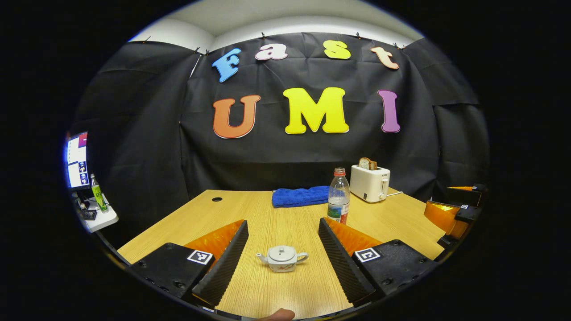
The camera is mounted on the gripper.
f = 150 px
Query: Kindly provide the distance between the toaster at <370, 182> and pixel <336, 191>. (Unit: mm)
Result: Roughly 307 mm.
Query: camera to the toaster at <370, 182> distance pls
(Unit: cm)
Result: The depth is 52.0 cm.
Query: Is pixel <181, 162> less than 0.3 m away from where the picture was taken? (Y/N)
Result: N
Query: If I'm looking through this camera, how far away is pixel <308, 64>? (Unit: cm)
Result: The depth is 67.3 cm.
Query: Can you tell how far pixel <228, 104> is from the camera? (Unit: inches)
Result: Estimated at 29.9 in.
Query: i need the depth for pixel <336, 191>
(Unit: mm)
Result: 326 mm, roughly.
